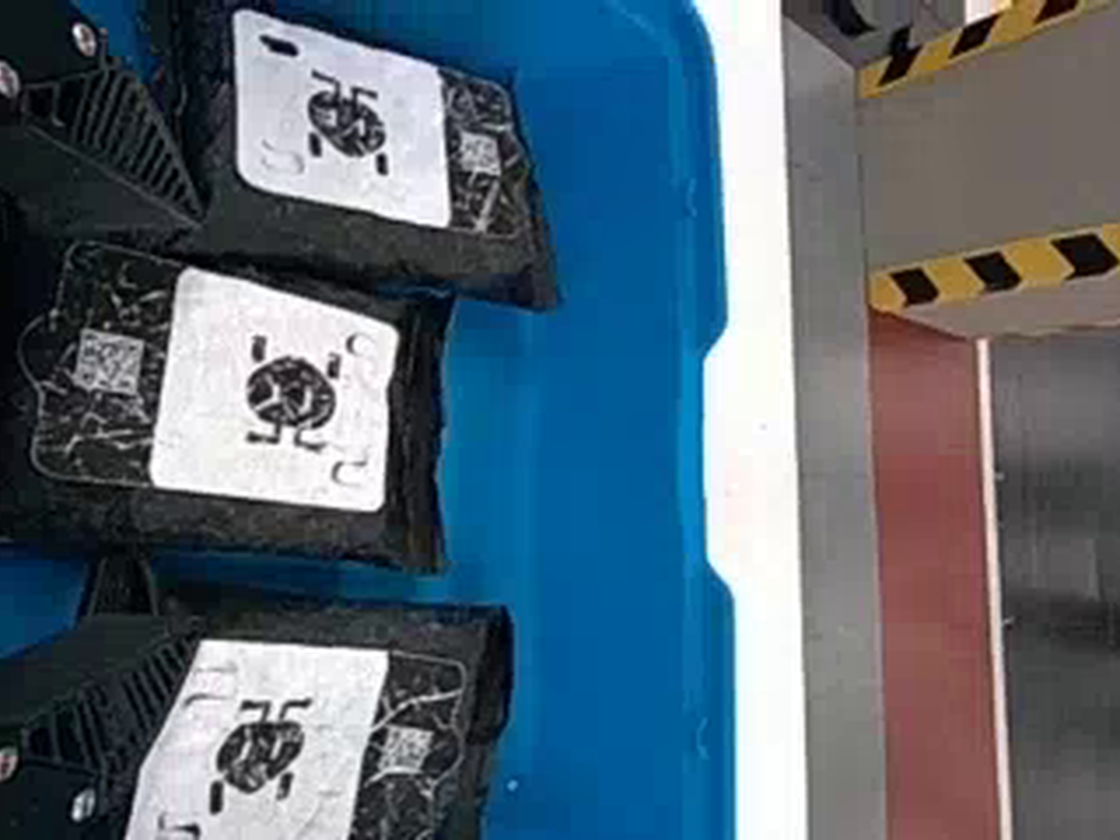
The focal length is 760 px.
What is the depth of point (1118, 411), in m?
3.899
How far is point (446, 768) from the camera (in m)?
0.227
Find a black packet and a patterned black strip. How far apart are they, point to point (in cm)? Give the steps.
Black packet: at (173, 414), depth ≈ 19.8 cm
Patterned black strip: at (1093, 260), depth ≈ 177.6 cm
Gap in the image plane ≈ 159.0 cm
Depth gap = 177.6 − 19.8 = 157.8 cm
Straight-line distance = √(gap in the image plane² + depth gap²) = √(159.0² + 157.8²) = 224.0 cm
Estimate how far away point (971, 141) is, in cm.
197.3
